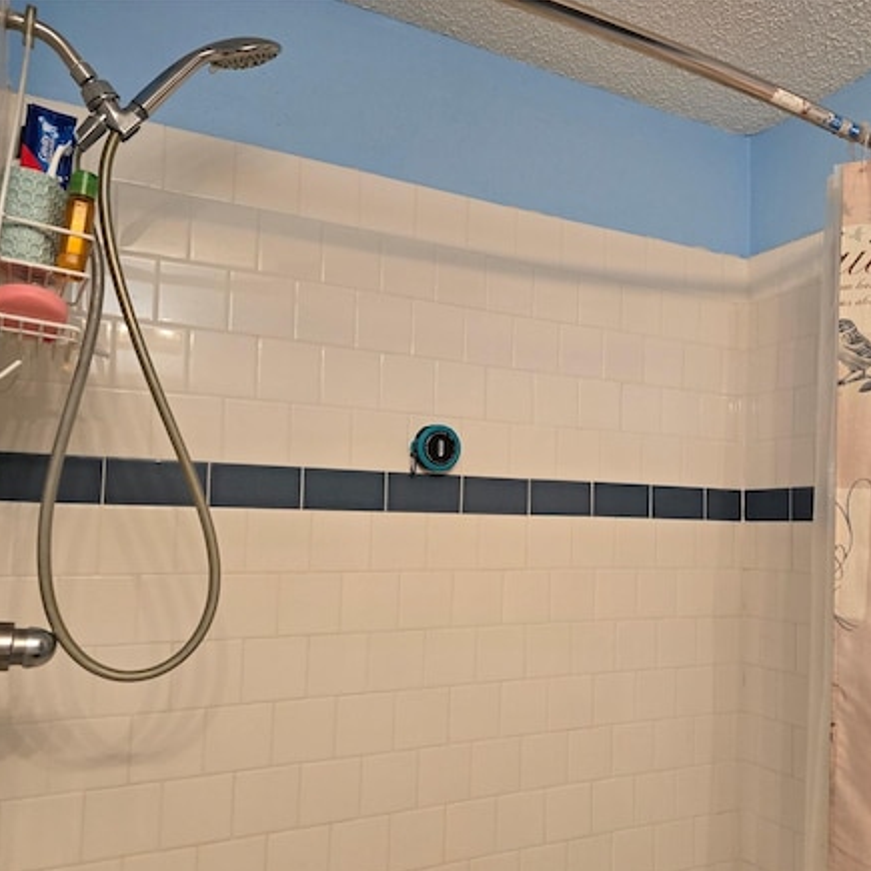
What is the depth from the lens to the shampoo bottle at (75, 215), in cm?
101.0
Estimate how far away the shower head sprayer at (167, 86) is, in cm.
106.1
